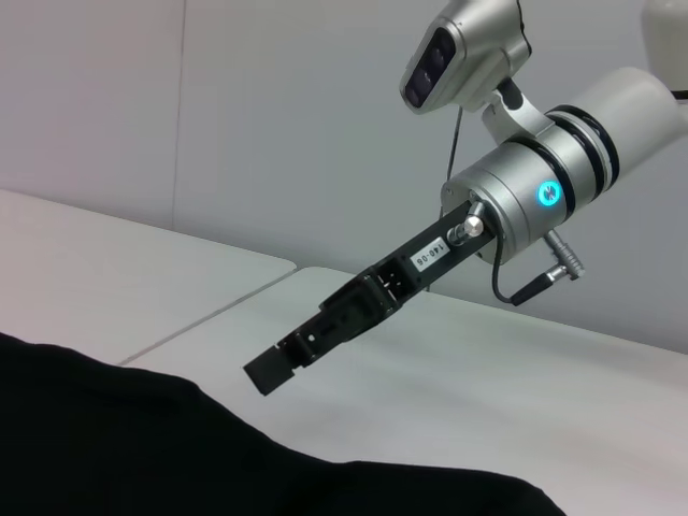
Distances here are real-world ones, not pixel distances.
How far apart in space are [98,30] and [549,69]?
589mm

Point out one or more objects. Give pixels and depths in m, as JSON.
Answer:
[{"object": "cloth", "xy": [162, 453], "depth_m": 0.397}, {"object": "plain pale wall", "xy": [270, 108], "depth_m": 0.854}]

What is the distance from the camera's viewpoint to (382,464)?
399mm

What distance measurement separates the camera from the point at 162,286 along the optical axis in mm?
701

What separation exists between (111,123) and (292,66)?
27.9 cm

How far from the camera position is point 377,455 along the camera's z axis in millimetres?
448

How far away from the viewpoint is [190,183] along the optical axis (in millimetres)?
910

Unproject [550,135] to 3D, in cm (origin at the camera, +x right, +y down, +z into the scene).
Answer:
(13.1, -7.7, 40.5)

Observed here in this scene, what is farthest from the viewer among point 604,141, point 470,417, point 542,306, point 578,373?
point 542,306

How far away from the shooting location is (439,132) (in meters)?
0.802

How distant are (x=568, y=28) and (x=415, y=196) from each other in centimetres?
25.4

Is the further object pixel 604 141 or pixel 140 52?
pixel 140 52

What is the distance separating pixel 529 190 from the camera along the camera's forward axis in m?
0.391

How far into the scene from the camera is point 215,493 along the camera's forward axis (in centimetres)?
36.5

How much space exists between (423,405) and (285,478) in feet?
0.561

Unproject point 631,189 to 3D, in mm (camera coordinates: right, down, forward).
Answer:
(334, -82, 750)

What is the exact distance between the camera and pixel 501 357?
63.8 cm

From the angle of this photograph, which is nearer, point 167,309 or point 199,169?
point 167,309
